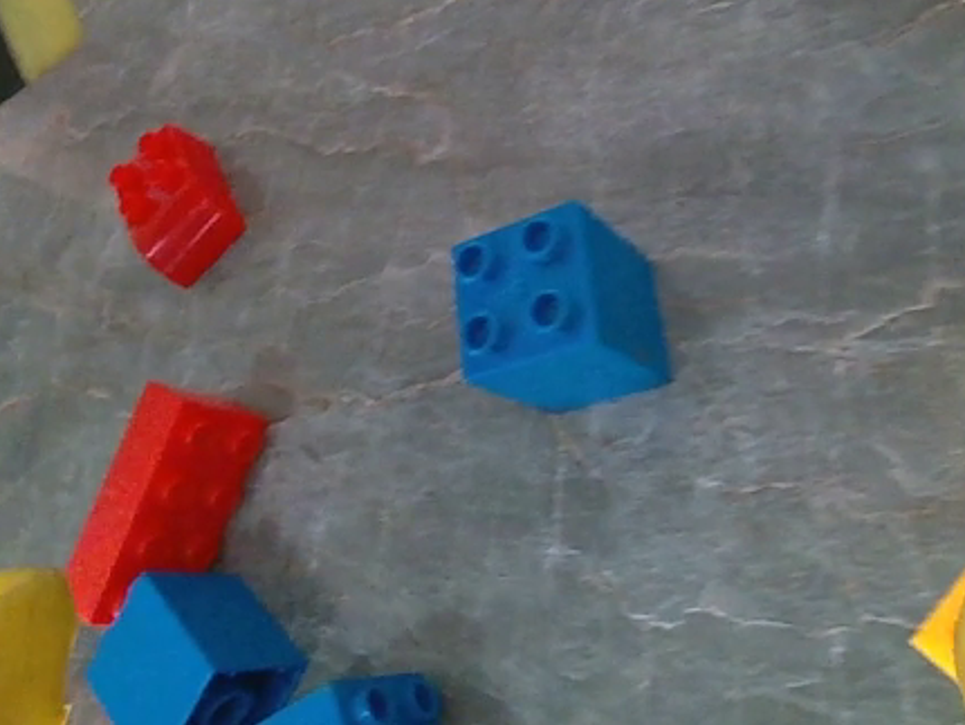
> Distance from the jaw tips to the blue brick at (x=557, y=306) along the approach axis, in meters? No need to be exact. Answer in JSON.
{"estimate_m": 0.08}
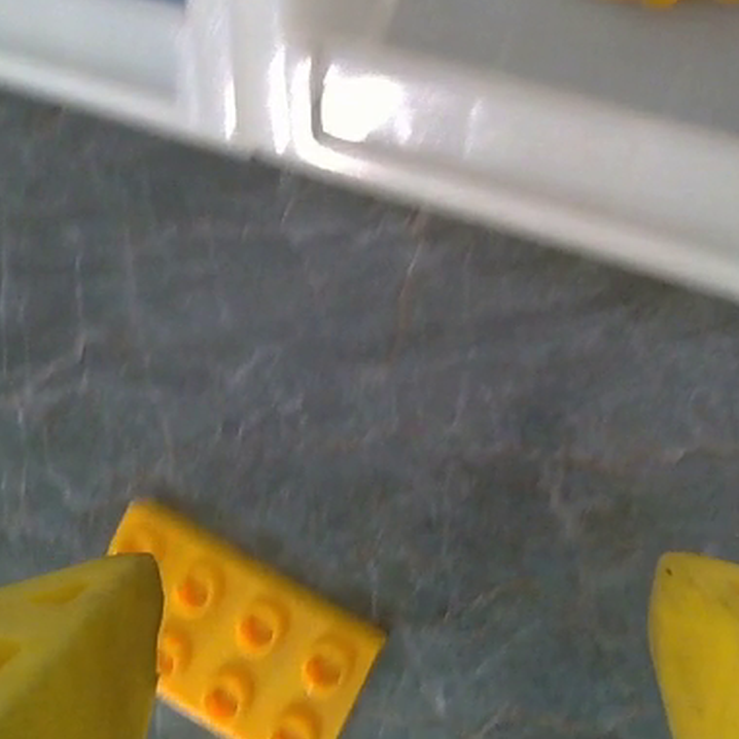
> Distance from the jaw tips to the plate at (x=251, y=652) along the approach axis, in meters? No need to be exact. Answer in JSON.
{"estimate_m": 0.04}
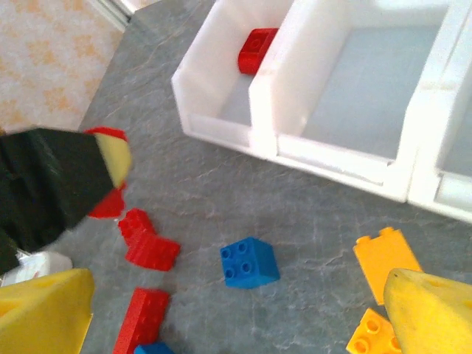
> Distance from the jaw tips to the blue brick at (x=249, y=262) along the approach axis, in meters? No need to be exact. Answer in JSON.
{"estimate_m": 0.10}
